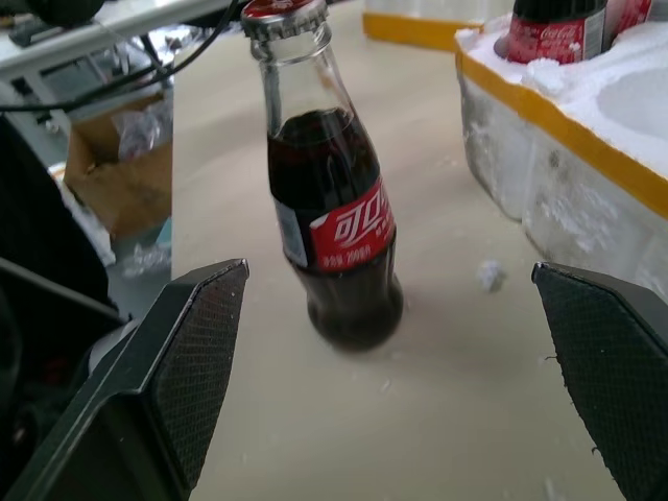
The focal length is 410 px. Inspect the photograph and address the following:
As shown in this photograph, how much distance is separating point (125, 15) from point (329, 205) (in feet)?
4.150

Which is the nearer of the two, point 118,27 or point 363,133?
point 363,133

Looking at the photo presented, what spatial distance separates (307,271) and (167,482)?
0.132 meters

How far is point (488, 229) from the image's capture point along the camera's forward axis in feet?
0.945

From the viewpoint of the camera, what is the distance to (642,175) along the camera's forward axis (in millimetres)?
164

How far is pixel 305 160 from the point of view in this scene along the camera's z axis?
6.22 inches

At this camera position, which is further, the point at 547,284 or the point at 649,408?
the point at 547,284

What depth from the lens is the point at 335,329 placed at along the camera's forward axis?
0.224m

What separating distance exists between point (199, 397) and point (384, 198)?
130 mm

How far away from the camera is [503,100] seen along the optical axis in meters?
0.238

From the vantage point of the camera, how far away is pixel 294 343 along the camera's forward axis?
0.836ft

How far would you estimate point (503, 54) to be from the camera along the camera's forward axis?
0.826ft

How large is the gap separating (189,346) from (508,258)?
0.244 metres

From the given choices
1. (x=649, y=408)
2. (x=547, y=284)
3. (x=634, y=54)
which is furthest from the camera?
(x=634, y=54)

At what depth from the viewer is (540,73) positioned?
0.209 meters

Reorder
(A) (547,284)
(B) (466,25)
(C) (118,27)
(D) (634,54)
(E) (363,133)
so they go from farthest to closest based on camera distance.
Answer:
1. (C) (118,27)
2. (B) (466,25)
3. (D) (634,54)
4. (E) (363,133)
5. (A) (547,284)

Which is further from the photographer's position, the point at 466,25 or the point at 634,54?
the point at 466,25

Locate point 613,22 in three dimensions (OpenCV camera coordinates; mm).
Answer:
(170, -137, 245)

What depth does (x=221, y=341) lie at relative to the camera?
0.084m

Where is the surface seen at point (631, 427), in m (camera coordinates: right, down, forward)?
(0.050, 0.029, 0.067)

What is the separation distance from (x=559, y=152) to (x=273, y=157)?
0.479 feet

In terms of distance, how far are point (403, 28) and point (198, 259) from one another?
0.389 metres

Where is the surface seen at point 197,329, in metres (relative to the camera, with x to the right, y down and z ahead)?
(-0.023, 0.014, 0.071)
